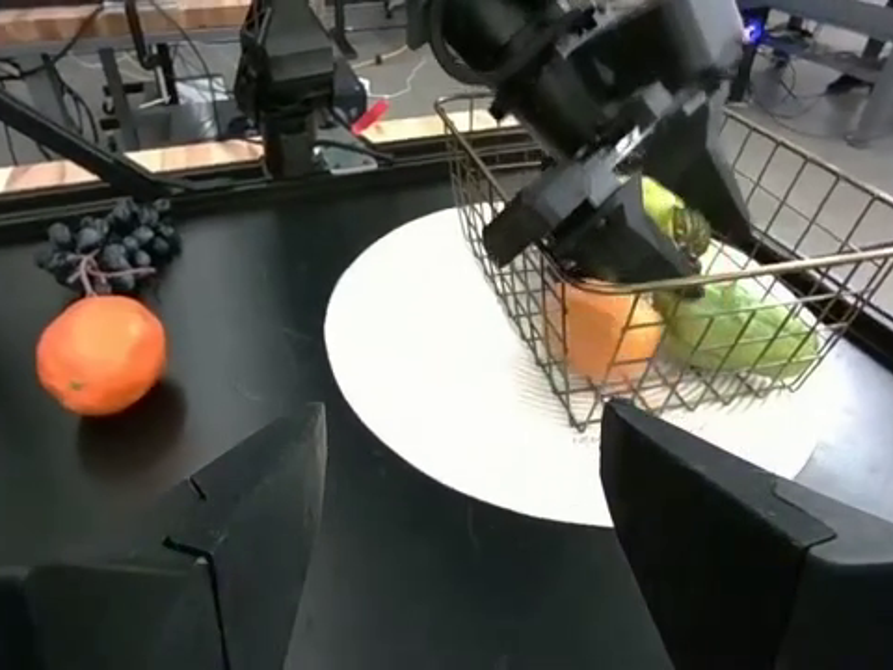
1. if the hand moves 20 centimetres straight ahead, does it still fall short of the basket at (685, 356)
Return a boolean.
true
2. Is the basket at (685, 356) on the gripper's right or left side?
Right.
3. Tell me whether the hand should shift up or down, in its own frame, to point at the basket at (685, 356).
Down.
